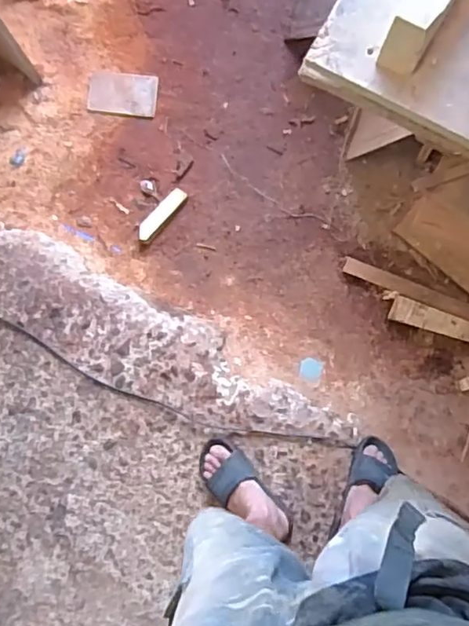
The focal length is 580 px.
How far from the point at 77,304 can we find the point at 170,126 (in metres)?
0.538

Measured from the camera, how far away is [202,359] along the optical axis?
135.1 centimetres

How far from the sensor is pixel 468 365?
1390 mm

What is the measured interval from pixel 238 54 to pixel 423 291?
2.567 ft

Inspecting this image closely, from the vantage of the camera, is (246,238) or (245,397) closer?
(245,397)

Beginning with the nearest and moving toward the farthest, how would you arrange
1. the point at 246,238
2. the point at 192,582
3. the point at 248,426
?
1. the point at 192,582
2. the point at 248,426
3. the point at 246,238

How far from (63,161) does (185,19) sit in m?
0.496

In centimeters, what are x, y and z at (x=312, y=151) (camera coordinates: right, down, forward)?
(20.3, -41.9, 148.8)

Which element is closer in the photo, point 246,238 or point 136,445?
point 136,445

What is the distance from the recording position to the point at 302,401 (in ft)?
4.457

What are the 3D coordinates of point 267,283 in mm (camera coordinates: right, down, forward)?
(85, -74, 1467)

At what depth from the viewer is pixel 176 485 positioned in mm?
1326

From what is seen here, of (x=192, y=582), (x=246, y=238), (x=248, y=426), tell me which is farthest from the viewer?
(x=246, y=238)

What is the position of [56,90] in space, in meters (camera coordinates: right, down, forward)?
(-0.462, -0.580, 1.513)

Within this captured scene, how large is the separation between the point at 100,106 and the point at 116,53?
0.152 m

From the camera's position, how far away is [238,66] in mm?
1515

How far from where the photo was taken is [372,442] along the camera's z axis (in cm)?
132.2

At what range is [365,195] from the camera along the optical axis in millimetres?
1449

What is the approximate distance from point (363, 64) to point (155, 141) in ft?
3.106

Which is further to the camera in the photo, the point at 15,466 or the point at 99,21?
the point at 99,21

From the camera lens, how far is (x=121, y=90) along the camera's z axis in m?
1.520

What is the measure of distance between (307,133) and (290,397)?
2.229 feet

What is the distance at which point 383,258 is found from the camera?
145.3 centimetres
